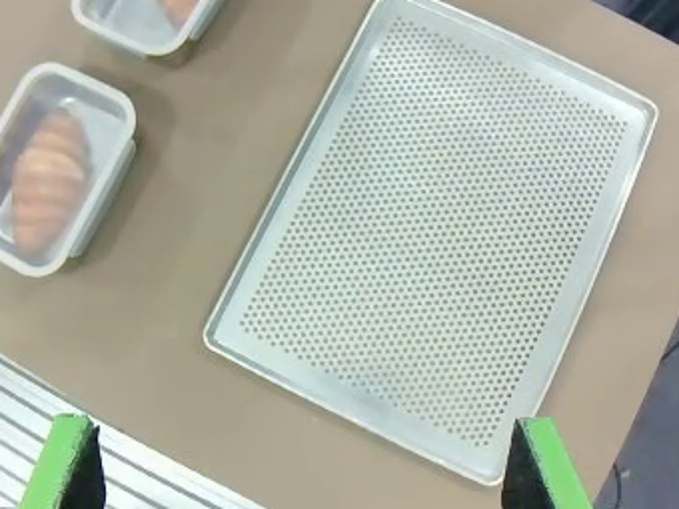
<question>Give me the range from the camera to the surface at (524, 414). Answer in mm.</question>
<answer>Estimated at 643 millimetres.</answer>
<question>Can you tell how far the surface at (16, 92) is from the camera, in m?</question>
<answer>0.646 metres or so.</answer>
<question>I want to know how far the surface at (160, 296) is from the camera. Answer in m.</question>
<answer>0.678 metres or so.</answer>
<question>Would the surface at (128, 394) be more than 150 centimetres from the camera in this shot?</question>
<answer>No</answer>
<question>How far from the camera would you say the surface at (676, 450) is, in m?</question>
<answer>I'd estimate 1.483 metres.</answer>
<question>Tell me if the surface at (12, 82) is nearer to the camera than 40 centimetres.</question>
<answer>No</answer>
